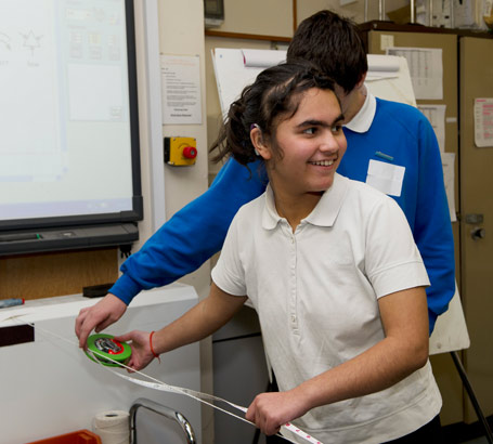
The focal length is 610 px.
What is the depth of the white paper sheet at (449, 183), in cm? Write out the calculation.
Opposite edges: (449, 152), (451, 221)
True size ~ 32.2 cm
Apparent size = sqrt((451 - 449)**2 + (221 - 152)**2) = 69 px
Distance from the camera = focal length * true size / apparent size = 610 * 32.2 / 69 = 284.7 cm
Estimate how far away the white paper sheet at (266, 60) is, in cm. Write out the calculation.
Opposite edges: (242, 58), (285, 59)
True size ~ 14.9 cm
Apparent size = sqrt((285 - 242)**2 + (59 - 58)**2) = 43 px
Distance from the camera = focal length * true size / apparent size = 610 * 14.9 / 43 = 211.4 cm
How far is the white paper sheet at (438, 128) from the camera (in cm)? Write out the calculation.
Opposite edges: (441, 104), (441, 153)
True size ~ 22.8 cm
Apparent size = 153 - 104 = 49 px
Distance from the camera = focal length * true size / apparent size = 610 * 22.8 / 49 = 283.8 cm
